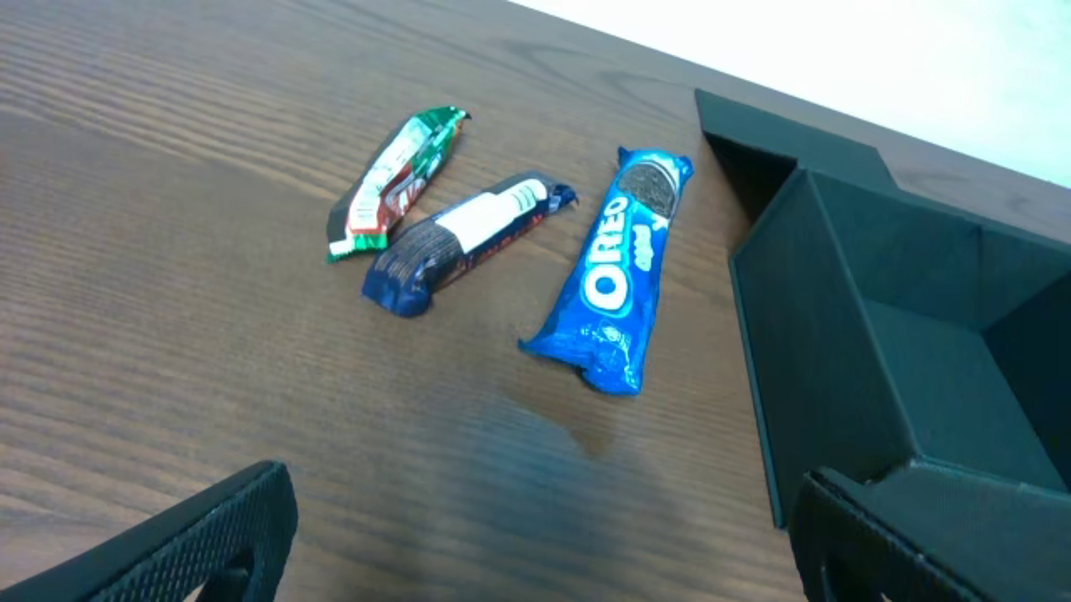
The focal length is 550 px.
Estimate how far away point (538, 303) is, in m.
0.295
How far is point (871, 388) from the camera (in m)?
0.215
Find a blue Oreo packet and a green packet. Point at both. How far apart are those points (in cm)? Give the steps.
Blue Oreo packet: pixel (593, 336), depth ≈ 24.8 cm
Green packet: pixel (370, 209), depth ≈ 26.6 cm
Offset across the image ≈ 12.4 cm
Depth offset = 26.6 - 24.8 = 1.8 cm
Total distance = sqrt(offset across the image^2 + depth offset^2) = sqrt(12.4^2 + 1.8^2) = 12.5 cm
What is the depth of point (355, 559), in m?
0.194
